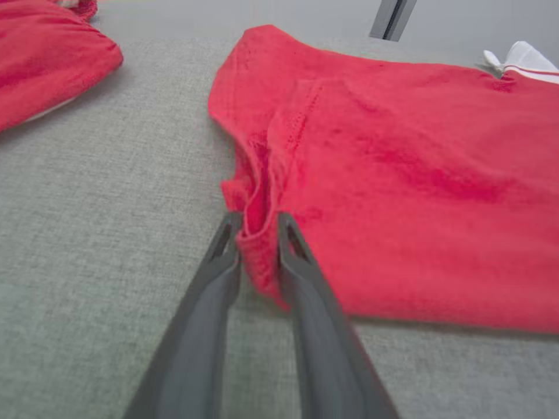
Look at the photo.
Which is farther from the spot the photo was taken from, the surface at (32, 201) or the surface at (419, 123)? Answer in a sentence.
Answer: Given the surface at (32, 201) and the surface at (419, 123), the farther one from the lens is the surface at (419, 123).
Out of the surface at (513, 244) and the surface at (450, 334), which one is the farther away? Answer in a sentence.
Answer: For the surface at (513, 244) versus the surface at (450, 334), the deeper object is the surface at (513, 244).
In this picture, how far from the camera is the surface at (526, 253)? Report lengths in centimetres. Answer in a sentence.
Answer: The surface at (526, 253) lies at roughly 13.9 cm from the camera.
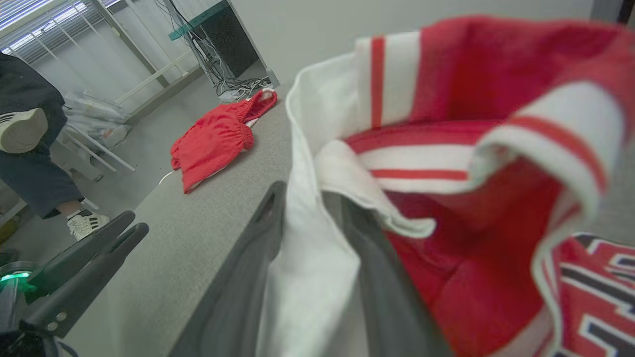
Which is farther from the spot the photo was taken from, the surface at (54, 66) or the surface at (263, 111)? Answer in a sentence.
Answer: Given the surface at (54, 66) and the surface at (263, 111), the farther one from the lens is the surface at (54, 66).
Out of the surface at (141, 50) and the surface at (227, 111), which one is the farther away? Answer in a sentence.
Answer: For the surface at (141, 50) versus the surface at (227, 111), the deeper object is the surface at (141, 50).
In this picture, how far from the camera is the surface at (116, 343)? Report lengths in centimetres. Answer in a sentence.
Answer: The surface at (116, 343) lies at roughly 22.8 cm from the camera.
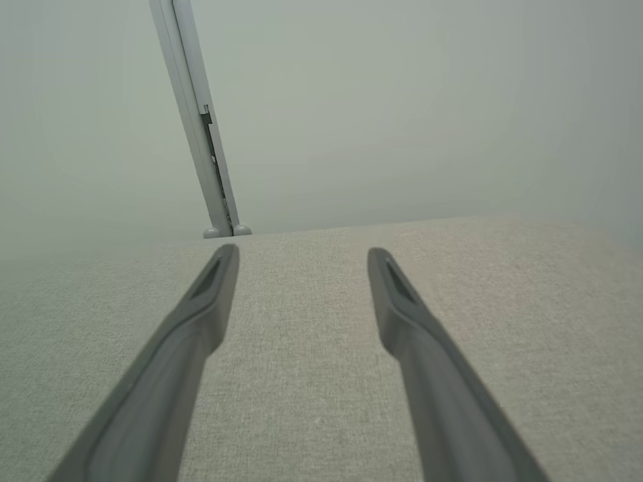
Which is farther from the spot the photo was taken from, the surface at (13, 437) or the surface at (244, 98)? Answer in a sentence.
Answer: Given the surface at (13, 437) and the surface at (244, 98), the farther one from the lens is the surface at (244, 98).
Out of the surface at (619, 246) and the surface at (268, 183), which one is the farther away? Answer in a sentence.
Answer: For the surface at (619, 246) versus the surface at (268, 183), the deeper object is the surface at (268, 183).
In this picture, how far from the camera is the surface at (352, 327)? Report lengths in centimetres. Answer in a sentence.
Answer: The surface at (352, 327) lies at roughly 26.6 cm from the camera.
